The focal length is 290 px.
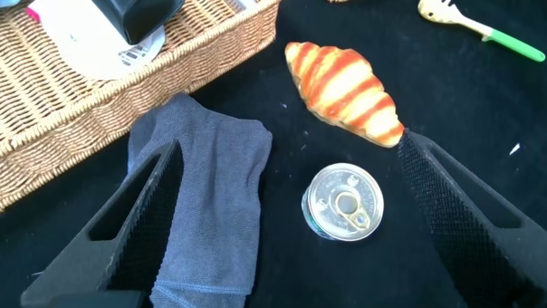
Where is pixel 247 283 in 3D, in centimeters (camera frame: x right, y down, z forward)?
(-2.1, 10.7, 24.0)

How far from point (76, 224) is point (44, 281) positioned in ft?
0.71

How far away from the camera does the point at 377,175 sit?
0.986 ft

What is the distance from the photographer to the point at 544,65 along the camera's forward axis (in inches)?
15.09

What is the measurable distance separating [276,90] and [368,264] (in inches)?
7.72

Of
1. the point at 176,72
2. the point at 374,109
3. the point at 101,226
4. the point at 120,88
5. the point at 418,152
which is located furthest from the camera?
the point at 374,109

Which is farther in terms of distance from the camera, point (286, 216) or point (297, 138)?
point (297, 138)

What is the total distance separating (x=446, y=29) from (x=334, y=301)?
0.36 meters

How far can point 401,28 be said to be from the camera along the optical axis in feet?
1.24

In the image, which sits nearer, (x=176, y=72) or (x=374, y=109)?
(x=176, y=72)

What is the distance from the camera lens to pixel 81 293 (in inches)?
2.47

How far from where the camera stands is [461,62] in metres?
0.37

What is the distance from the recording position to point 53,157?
0.24 meters

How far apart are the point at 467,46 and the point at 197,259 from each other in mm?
411

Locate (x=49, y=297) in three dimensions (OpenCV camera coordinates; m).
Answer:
(-0.049, 0.031, 0.062)

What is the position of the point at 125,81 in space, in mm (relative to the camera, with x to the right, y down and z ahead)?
(-117, -58, 228)

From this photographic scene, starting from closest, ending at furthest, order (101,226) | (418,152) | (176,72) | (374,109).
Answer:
1. (101,226)
2. (418,152)
3. (176,72)
4. (374,109)

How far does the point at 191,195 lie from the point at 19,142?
0.416ft

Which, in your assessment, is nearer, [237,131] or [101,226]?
[101,226]

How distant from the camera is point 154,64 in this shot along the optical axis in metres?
0.24

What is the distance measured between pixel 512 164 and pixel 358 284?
0.737ft

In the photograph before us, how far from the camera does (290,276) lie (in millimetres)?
256

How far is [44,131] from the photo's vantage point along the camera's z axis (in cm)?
20.8
